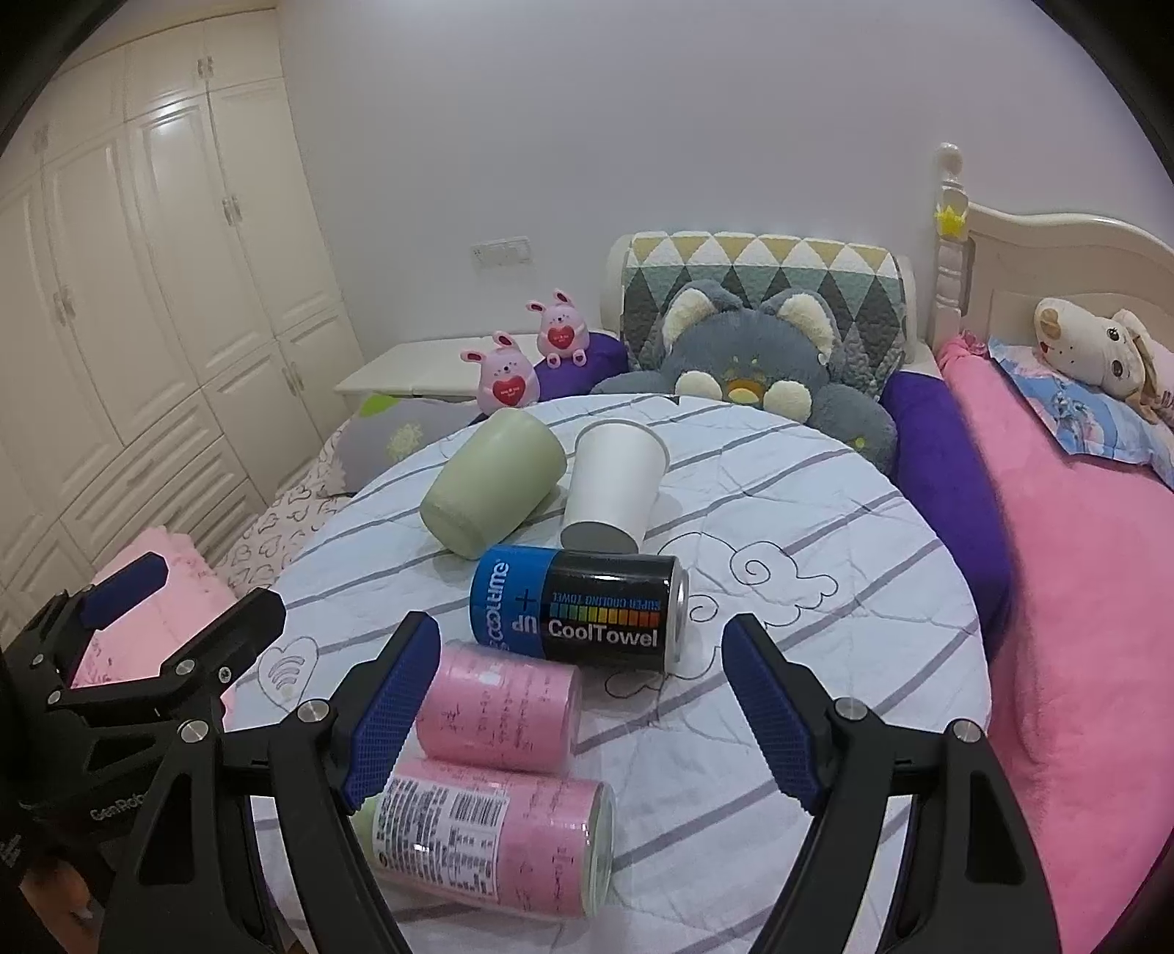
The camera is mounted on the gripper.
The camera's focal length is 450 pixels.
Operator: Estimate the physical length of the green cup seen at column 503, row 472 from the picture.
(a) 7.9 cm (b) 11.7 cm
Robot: b
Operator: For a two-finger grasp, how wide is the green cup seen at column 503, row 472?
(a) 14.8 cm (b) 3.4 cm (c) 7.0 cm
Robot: c
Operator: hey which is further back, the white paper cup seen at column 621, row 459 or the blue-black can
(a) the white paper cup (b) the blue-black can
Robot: a
